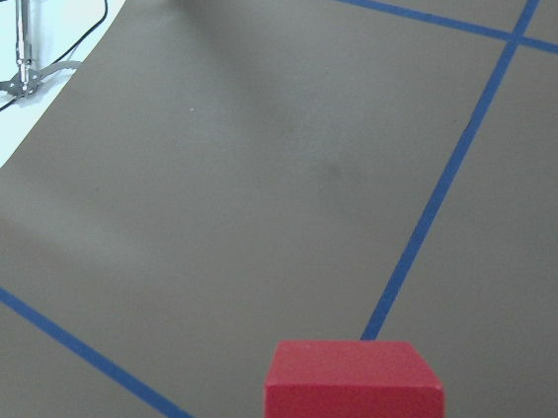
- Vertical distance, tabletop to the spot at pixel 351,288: 0.0 in
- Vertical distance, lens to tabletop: 13.4 in
